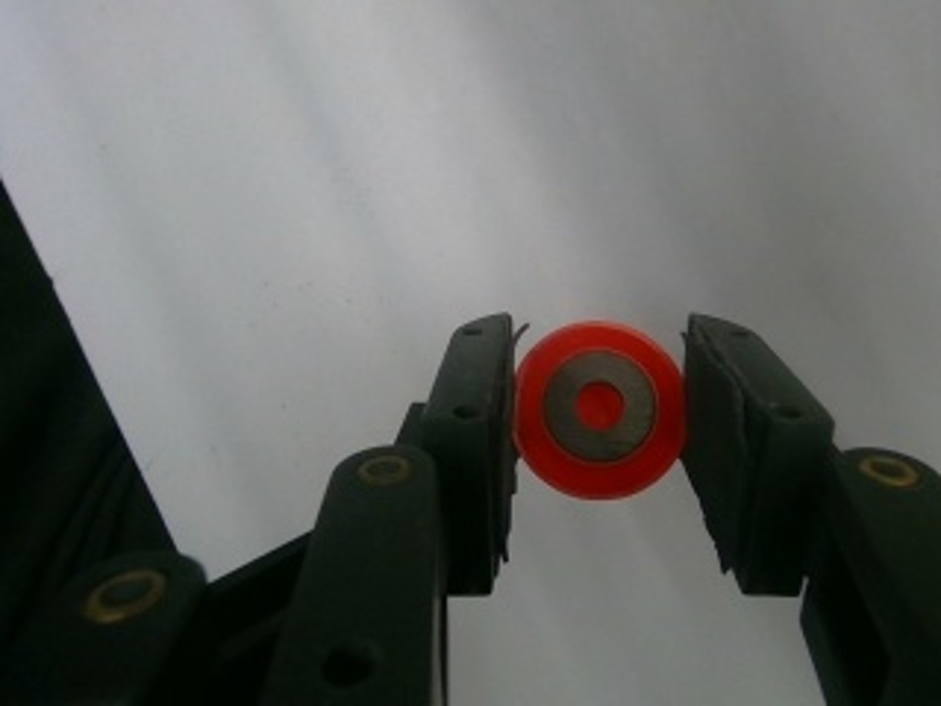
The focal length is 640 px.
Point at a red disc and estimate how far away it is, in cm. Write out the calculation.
Location: (589, 478)
Edge pixels: (599, 322), (599, 498)
Span in the image = 498 - 322 = 176 px
Real span: about 2.4 cm
Distance = focal length * real span / span in the image = 640 * 2.4 / 176 = 8.7 cm
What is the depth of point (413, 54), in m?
0.163
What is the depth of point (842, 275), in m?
0.155
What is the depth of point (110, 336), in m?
0.165
